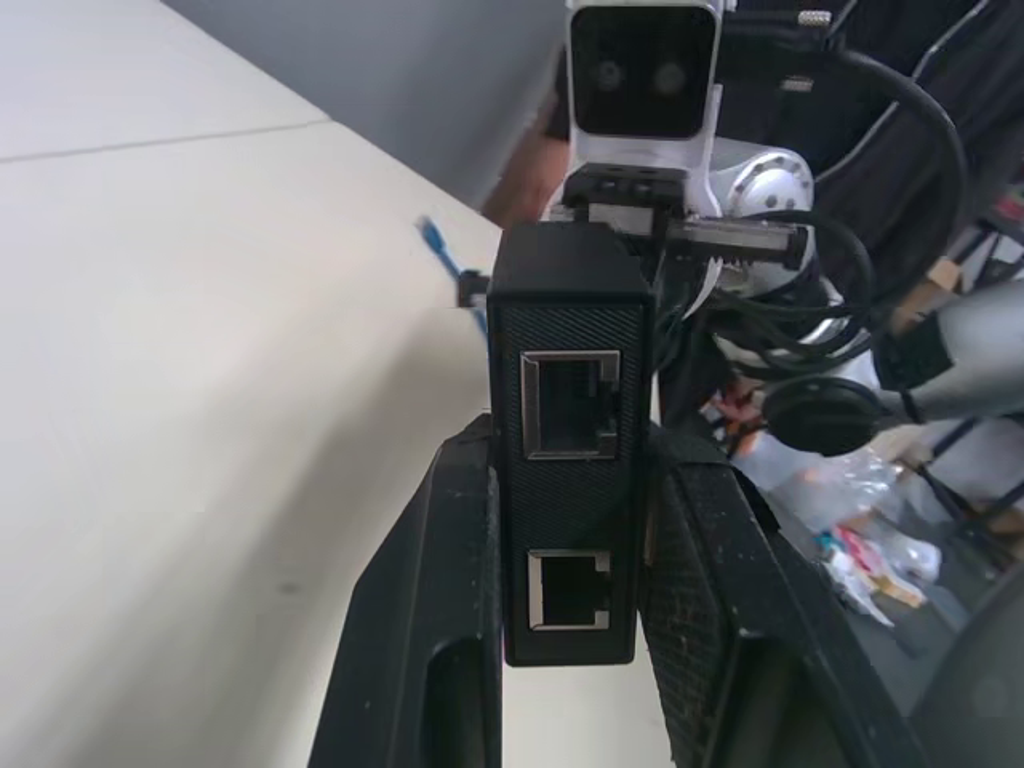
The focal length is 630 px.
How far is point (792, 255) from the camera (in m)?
0.19
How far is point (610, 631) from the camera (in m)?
0.09
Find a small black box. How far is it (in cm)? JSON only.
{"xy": [570, 303], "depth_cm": 7.9}
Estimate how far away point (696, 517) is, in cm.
6.8
